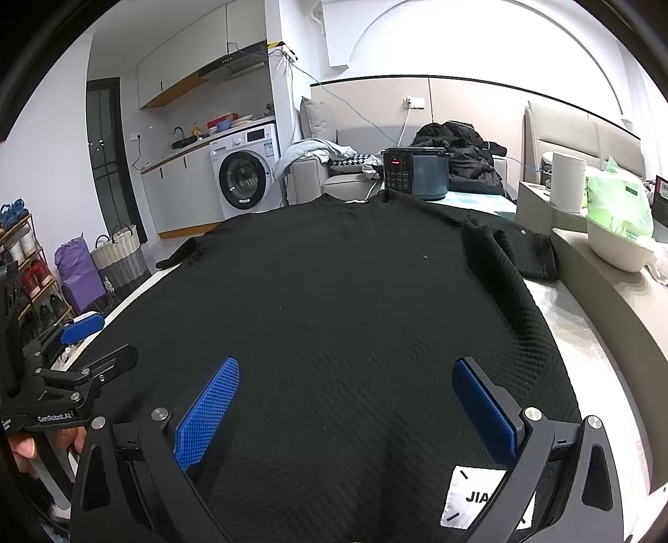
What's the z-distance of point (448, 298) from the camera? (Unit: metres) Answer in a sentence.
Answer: The depth is 0.258m.
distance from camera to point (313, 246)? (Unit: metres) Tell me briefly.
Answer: 0.403m from the camera.
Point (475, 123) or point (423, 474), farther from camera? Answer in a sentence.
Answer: I think point (475, 123).
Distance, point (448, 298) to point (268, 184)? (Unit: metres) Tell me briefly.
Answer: 2.140m or so.
